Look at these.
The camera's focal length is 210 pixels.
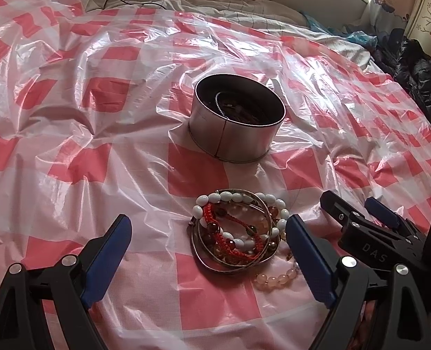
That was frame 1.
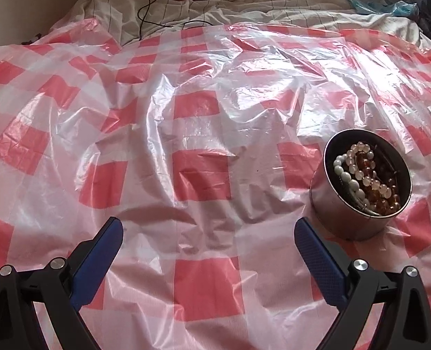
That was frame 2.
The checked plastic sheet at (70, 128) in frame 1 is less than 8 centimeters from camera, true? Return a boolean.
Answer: false
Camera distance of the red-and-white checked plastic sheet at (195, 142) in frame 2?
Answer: The camera depth at the red-and-white checked plastic sheet at (195, 142) in frame 2 is 22.8 centimeters.
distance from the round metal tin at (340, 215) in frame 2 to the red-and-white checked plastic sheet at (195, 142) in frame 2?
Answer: The 3D distance between the round metal tin at (340, 215) in frame 2 and the red-and-white checked plastic sheet at (195, 142) in frame 2 comes to 16.2 centimeters.
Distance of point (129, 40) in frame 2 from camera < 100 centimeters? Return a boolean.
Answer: true
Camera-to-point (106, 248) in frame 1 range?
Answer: By my estimate, point (106, 248) in frame 1 is 8.5 centimeters from the camera.
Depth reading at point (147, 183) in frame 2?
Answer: Measured from the camera, point (147, 183) in frame 2 is 20.5 centimeters away.
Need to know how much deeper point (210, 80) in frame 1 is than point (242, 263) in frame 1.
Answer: From the camera, point (210, 80) in frame 1 is more distant than point (242, 263) in frame 1 by 8.3 centimeters.
